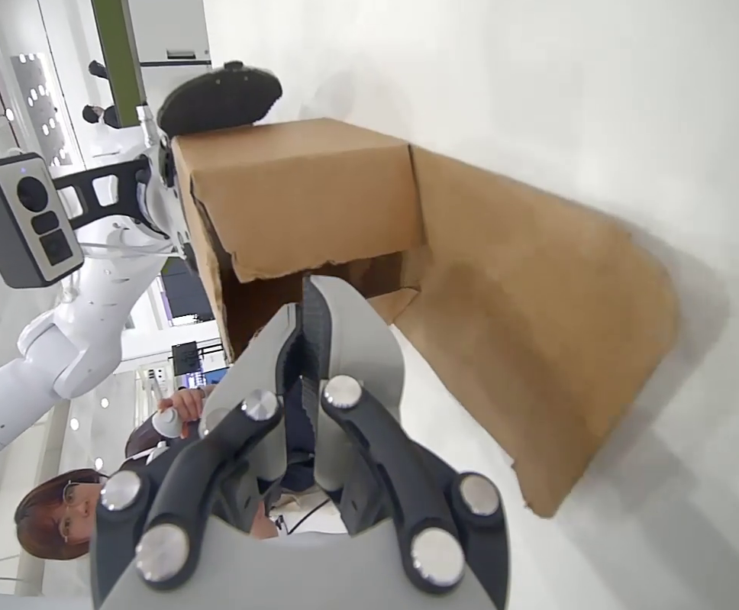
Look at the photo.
**Question:** Is pixel <684, 130> less than 200 millimeters away from where the picture was taken?
**Answer:** yep

**Question:** Can you tell me which is farther away, pixel <521, 140> or pixel <472, 299>?
**Answer:** pixel <472, 299>

**Question:** How long would a straight line from pixel <654, 204> to pixel <51, 137> be (millimetres)?
**Answer:** 7834

**Question:** Could you estimate how far pixel <51, 137> is from the camera (millimetres)?
**Answer:** 5110

**Question:** I wonder if pixel <527, 454> is further away from the camera than pixel <377, 273>.
**Answer:** nope

**Question:** In this picture, how far from the camera is pixel <654, 204> (millimetres)?
**Answer:** 71

**Question:** Please estimate how far pixel <527, 454> lies from pixel <472, 299>. Answer in millimetres.
**Answer:** 50

